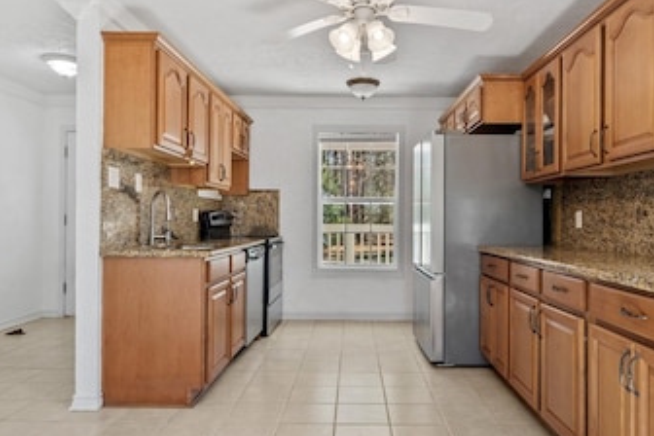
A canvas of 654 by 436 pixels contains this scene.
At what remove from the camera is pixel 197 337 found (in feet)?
10.6

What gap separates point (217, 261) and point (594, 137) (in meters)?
2.39

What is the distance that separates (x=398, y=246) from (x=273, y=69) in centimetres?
233

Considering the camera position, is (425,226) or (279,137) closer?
(425,226)

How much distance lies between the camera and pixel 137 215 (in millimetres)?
3864

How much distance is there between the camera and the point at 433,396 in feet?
10.9

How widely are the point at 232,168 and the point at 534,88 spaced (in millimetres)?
3263

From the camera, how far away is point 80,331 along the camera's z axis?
126 inches

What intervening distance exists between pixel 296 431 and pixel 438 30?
2741mm

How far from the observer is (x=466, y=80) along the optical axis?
508 centimetres

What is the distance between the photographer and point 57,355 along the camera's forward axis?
14.4 feet

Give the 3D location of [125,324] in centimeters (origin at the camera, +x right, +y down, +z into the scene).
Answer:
(-118, 63, 323)

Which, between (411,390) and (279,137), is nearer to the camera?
(411,390)

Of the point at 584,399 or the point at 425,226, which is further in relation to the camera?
the point at 425,226

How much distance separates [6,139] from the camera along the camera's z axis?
210 inches

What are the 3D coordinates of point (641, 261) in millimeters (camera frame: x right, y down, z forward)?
(1535, 212, 2526)

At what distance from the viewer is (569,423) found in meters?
2.33

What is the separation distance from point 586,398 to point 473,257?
1.87m

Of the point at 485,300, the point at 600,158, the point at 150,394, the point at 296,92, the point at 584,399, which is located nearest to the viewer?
the point at 584,399

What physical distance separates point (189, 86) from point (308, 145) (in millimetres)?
2193

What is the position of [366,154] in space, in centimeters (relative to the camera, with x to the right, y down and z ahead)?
(46, -70, 589)

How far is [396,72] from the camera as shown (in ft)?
15.8

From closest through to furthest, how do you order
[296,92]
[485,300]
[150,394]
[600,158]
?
[600,158] < [150,394] < [485,300] < [296,92]
